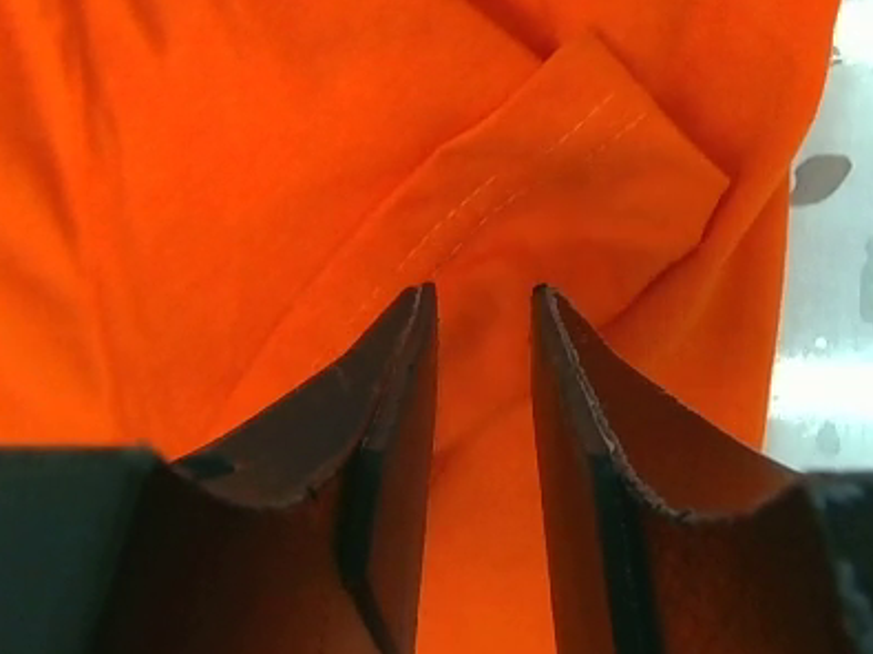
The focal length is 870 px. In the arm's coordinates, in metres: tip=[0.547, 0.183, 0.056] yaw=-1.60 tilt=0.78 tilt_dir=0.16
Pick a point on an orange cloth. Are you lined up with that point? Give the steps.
Orange cloth: pixel (217, 36)
Spot straight below the gripper: (507, 276)
Gap right in the picture: about -0.058 m
Gap up in the picture: about 0.048 m
Picture right, in the arm's axes = (cos(yaw), sin(yaw)) = (cos(-1.60), sin(-1.60)) = (-0.029, -1.000)
Picture up, in the arm's axes = (-sin(yaw), cos(yaw)) = (1.000, -0.029)
Move = gap right * picture right + gap up * picture up = -0.058 * (-0.029, -1.000) + 0.048 * (1.000, -0.029) = (0.050, 0.057) m
Goal = tip + move = (0.547, 0.183) + (0.050, 0.057) = (0.597, 0.240) m
Length of the move = sqrt(0.050^2 + 0.057^2) = 0.076 m
Lined up (within 0.02 m)? 0.076 >= 0.02, so no
